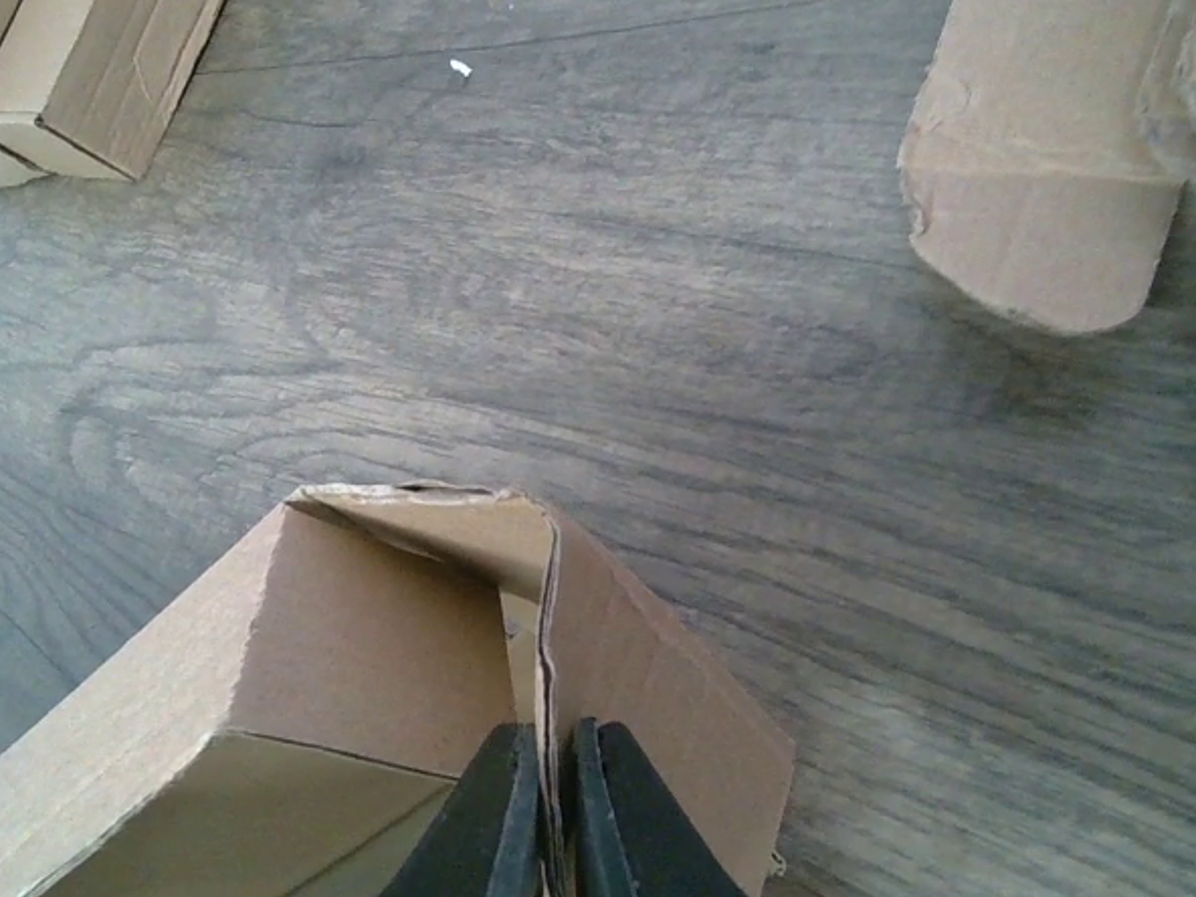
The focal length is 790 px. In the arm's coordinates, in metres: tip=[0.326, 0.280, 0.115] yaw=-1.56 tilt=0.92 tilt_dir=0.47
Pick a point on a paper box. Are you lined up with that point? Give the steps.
Paper box: pixel (89, 75)
Where the gripper would land if it went straight down: (558, 769)
Offset right in the image ≈ -0.292 m
Offset up in the image ≈ 0.318 m
Image right, in the arm's axes = (cos(yaw), sin(yaw)) = (cos(-1.56), sin(-1.56)) = (0.011, -1.000)
Image up, in the arm's axes = (-sin(yaw), cos(yaw)) = (1.000, 0.011)
Move = offset right × image right + offset up × image up = -0.292 × (0.011, -1.000) + 0.318 × (1.000, 0.011) = (0.315, 0.295) m
Target = tip + move = (0.326, 0.280) + (0.315, 0.295) = (0.641, 0.575) m
Distance to move = √(0.315² + 0.295²) = 0.432 m
Lined up (within 0.02 m)? 0.432 ≥ 0.02, so no
